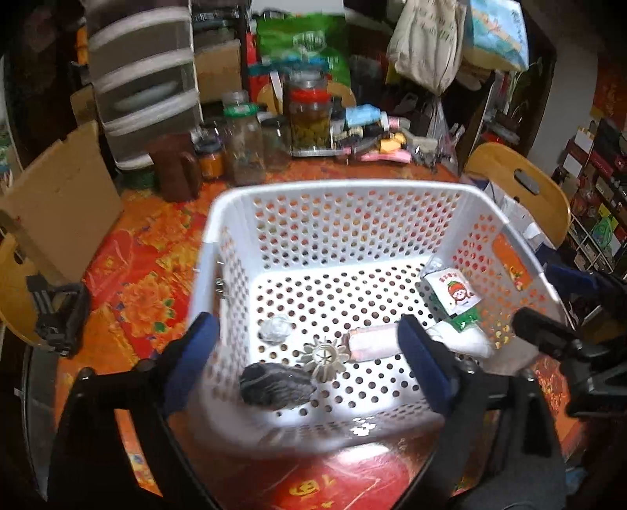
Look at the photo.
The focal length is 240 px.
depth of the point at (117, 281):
28.1cm
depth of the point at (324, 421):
17.9cm
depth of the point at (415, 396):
19.0cm
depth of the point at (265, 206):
23.0cm
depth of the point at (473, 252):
25.4cm
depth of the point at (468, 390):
5.2cm
